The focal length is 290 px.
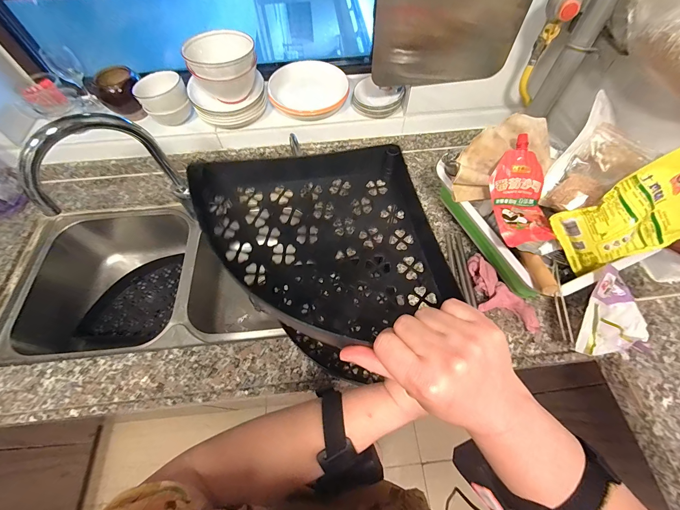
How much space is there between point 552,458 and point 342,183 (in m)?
0.339

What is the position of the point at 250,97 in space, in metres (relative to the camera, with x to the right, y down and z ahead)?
(-0.227, -0.397, 0.743)

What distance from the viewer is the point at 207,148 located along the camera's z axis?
778 millimetres

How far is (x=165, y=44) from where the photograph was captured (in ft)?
2.955

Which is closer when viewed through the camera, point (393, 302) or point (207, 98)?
point (393, 302)

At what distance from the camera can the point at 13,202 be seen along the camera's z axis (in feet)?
2.443

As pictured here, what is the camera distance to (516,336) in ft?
1.891

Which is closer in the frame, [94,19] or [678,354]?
[678,354]

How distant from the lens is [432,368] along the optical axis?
19.1 centimetres

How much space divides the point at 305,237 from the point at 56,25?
0.932m

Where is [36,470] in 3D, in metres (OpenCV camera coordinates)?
(-0.961, 0.683, 0.931)

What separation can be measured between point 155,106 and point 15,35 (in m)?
0.366

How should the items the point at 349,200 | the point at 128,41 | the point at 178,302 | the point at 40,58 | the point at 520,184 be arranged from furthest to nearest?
the point at 128,41
the point at 40,58
the point at 178,302
the point at 520,184
the point at 349,200

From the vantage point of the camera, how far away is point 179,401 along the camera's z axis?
1.732ft

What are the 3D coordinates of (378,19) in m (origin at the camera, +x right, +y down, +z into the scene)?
(0.076, -0.465, 0.579)

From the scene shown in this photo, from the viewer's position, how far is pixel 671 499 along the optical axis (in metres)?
0.478

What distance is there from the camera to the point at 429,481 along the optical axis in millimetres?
1120

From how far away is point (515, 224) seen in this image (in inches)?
20.16

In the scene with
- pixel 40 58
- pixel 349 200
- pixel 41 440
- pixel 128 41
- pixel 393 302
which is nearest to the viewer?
pixel 393 302

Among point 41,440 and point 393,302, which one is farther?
point 41,440

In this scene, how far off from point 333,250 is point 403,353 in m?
0.163

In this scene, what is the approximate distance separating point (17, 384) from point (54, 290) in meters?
0.323

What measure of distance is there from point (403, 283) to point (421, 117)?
0.614 meters
